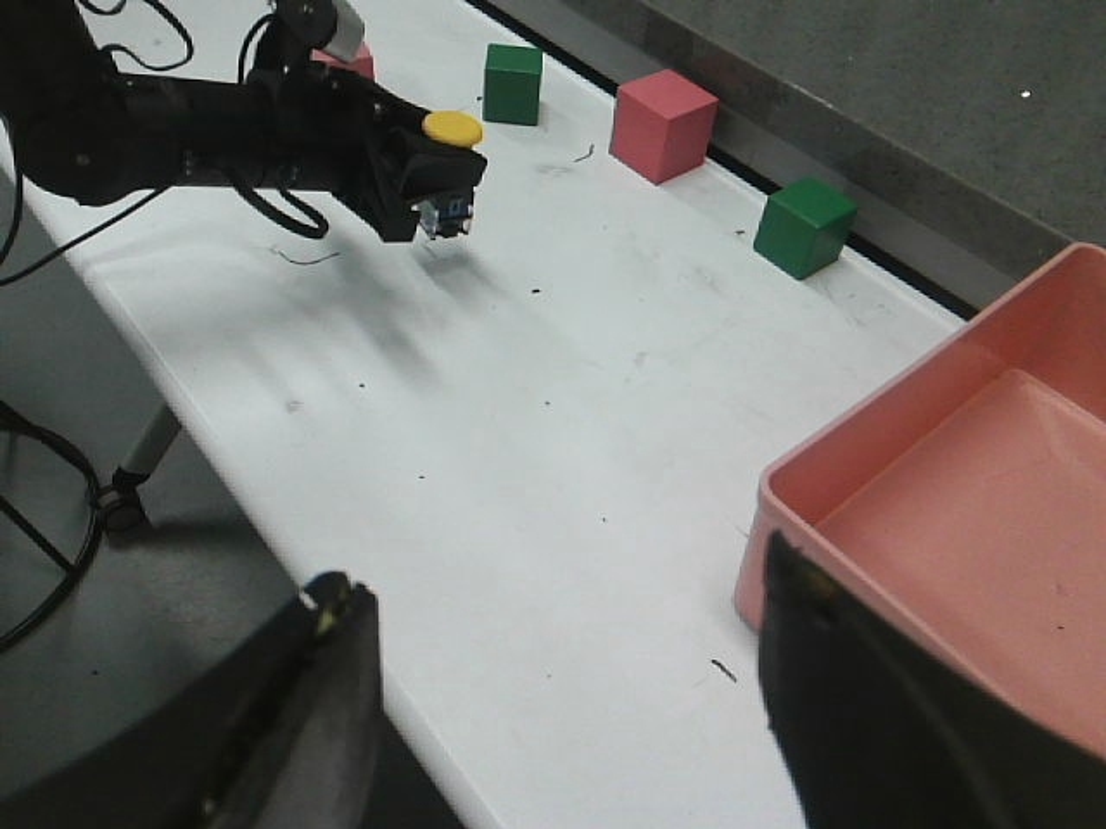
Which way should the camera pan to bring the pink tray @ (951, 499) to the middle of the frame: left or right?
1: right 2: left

1

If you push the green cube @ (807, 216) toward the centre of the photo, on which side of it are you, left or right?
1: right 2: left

1

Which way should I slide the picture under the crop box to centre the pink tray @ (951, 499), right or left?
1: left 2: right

1

